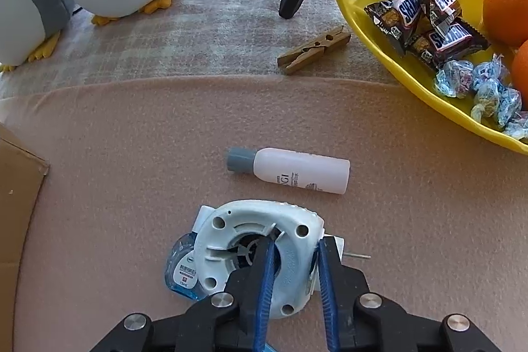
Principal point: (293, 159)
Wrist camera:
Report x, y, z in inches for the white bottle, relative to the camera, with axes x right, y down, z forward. (0.1, 0.0, 6.4)
